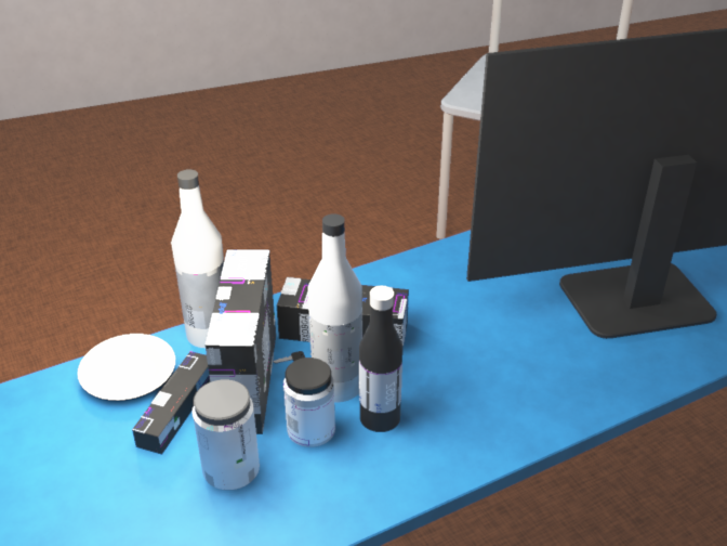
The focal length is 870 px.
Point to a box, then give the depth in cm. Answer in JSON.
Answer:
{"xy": [245, 327], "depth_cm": 118.0}

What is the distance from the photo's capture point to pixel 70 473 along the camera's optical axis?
3.914ft

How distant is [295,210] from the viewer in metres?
2.894

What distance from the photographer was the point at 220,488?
1.165 m

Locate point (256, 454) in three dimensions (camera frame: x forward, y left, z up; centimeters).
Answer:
(117.3, 14.4, -24.5)

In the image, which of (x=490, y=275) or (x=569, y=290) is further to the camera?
(x=569, y=290)

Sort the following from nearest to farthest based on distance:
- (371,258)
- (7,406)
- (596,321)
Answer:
(7,406) → (596,321) → (371,258)

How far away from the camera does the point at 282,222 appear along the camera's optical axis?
2.837 metres

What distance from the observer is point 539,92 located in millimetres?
1218

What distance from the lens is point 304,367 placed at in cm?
119.6

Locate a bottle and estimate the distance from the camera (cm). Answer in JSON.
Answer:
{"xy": [336, 311], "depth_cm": 120.2}

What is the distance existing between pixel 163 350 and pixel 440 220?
1.482 m

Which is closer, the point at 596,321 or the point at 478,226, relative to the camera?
the point at 478,226

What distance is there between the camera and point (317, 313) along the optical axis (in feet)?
3.990

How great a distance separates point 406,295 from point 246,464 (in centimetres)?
40.0

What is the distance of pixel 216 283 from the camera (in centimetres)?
134.1

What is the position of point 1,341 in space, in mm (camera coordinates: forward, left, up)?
(2360, 998, -190)

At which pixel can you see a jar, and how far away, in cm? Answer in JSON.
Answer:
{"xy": [226, 434], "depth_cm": 110.3}

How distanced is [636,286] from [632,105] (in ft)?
1.057

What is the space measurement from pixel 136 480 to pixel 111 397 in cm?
15.9
